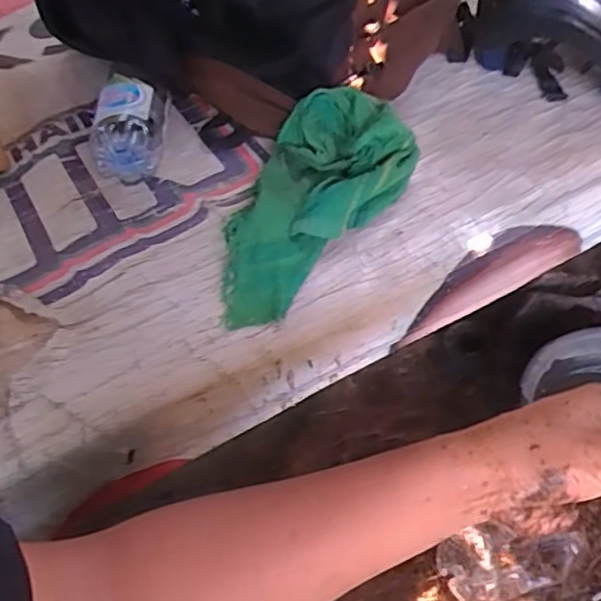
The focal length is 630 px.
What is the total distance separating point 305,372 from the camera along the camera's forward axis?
66.9cm

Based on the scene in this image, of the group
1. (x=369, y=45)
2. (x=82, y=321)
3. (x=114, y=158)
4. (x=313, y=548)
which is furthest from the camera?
(x=369, y=45)

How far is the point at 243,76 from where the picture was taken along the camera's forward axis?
2.610 feet

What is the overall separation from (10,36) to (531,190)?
2.784ft

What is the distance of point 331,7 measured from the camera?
0.788 meters

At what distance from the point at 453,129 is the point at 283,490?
598 millimetres

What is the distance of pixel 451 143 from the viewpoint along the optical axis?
2.621 feet

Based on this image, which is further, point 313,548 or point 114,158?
point 114,158

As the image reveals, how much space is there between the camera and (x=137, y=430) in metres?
0.586

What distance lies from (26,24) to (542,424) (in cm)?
103.8

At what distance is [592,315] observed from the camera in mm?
915

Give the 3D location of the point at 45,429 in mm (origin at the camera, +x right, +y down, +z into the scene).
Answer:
(-233, 118, 575)

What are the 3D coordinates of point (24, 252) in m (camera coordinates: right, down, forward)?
(-0.311, -0.054, 0.710)

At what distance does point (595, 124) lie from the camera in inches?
31.81

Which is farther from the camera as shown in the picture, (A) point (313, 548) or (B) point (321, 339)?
(B) point (321, 339)

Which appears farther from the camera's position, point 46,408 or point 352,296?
point 352,296

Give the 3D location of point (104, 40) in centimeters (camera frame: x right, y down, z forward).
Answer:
(-25.9, -34.3, 83.2)

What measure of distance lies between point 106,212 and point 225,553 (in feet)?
1.618

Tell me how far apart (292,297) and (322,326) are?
0.043 m

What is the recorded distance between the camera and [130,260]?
2.285ft

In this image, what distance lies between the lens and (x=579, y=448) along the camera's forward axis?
0.329 metres

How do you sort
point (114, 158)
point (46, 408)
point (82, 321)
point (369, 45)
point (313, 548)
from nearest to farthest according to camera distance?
1. point (313, 548)
2. point (46, 408)
3. point (82, 321)
4. point (114, 158)
5. point (369, 45)

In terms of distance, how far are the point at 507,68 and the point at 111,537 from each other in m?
0.796
